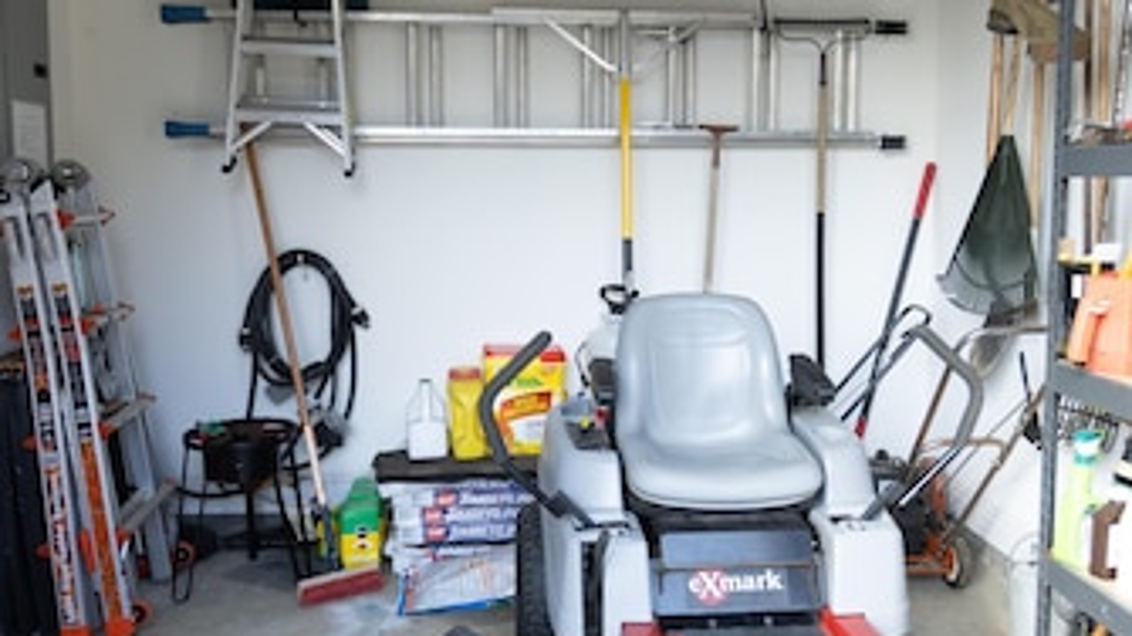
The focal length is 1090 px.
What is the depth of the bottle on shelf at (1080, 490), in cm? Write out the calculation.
Edge pixels: (1085, 429), (1067, 565)
Physical span ~ 26.5 cm
Apparent span = sqrt((1085 - 1067)**2 + (565 - 429)**2) = 137 px
Distance = focal length * physical span / apparent span = 1090 * 26.5 / 137 = 210.8 cm
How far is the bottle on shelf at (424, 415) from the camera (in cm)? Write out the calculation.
Edge pixels: (426, 378), (426, 461)
Physical span ~ 27.1 cm
Apparent span = 461 - 378 = 83 px
Distance = focal length * physical span / apparent span = 1090 * 27.1 / 83 = 355.9 cm
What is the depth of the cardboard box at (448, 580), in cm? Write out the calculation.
Edge pixels: (396, 584), (515, 575)
Physical span ~ 35.3 cm
Apparent span = sqrt((515 - 396)**2 + (584 - 575)**2) = 119 px
Distance = focal length * physical span / apparent span = 1090 * 35.3 / 119 = 323.3 cm
